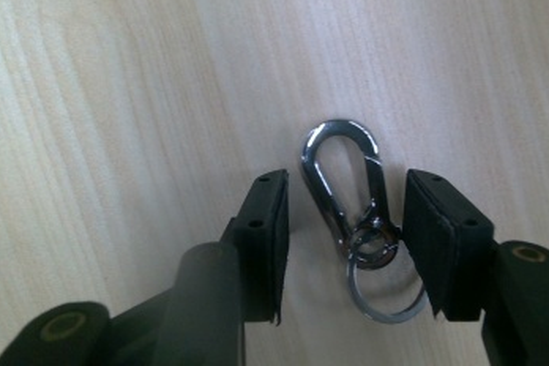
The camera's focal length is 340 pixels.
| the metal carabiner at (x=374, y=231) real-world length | 50 mm |
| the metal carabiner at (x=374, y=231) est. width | 22 mm |
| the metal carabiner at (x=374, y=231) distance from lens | 111 mm |
